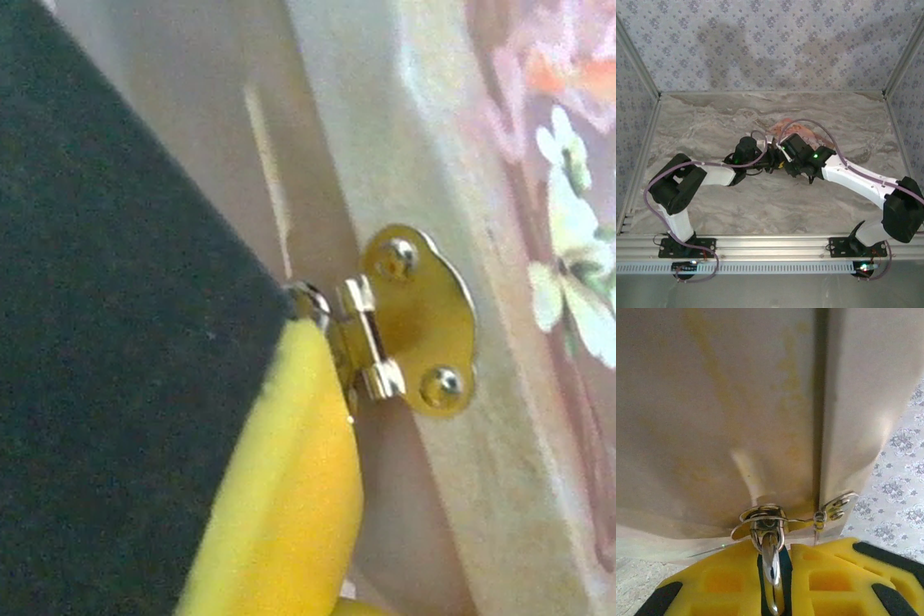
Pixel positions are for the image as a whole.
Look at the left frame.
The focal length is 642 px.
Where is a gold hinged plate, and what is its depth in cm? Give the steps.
Position in the image: (421, 321)
Endpoints: (362, 264), (446, 416)
Apparent span = √((446 - 362)² + (416 - 264)²) = 174 px
True span ≈ 2.1 cm
Distance from the camera = focal length × true span / apparent span = 642 × 2.1 / 174 = 7.7 cm
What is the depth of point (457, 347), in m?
0.075
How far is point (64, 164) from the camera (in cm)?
4.3
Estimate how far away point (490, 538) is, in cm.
7.7
